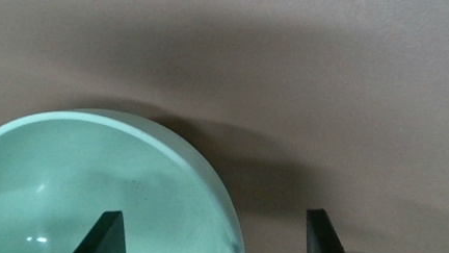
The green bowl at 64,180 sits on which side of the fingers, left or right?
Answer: left
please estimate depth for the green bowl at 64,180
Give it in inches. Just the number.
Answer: 8.1
